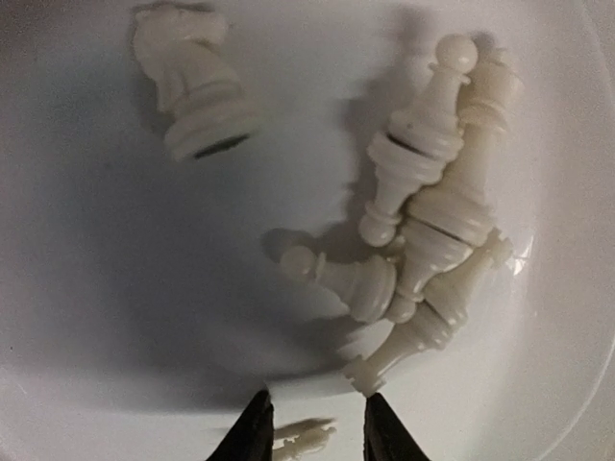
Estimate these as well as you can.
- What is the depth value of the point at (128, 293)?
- 7.0cm
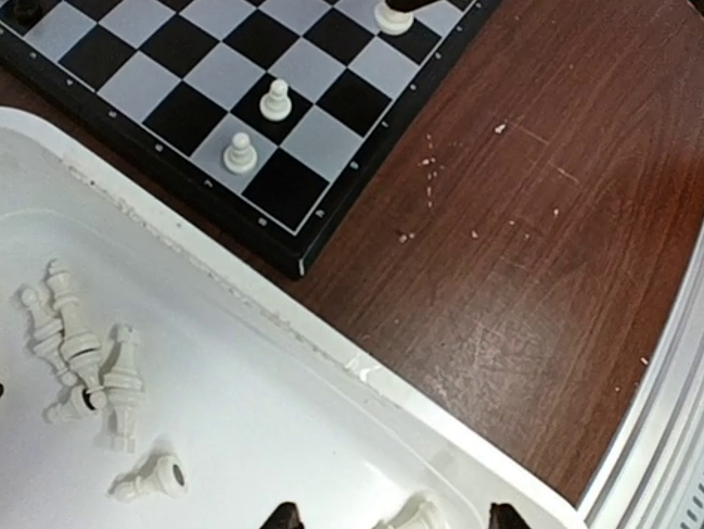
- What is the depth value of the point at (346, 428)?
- 22.8cm
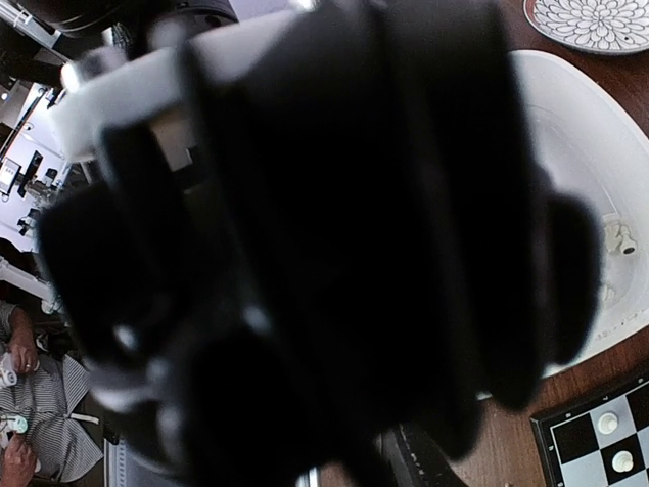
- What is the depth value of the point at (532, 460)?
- 20.4cm
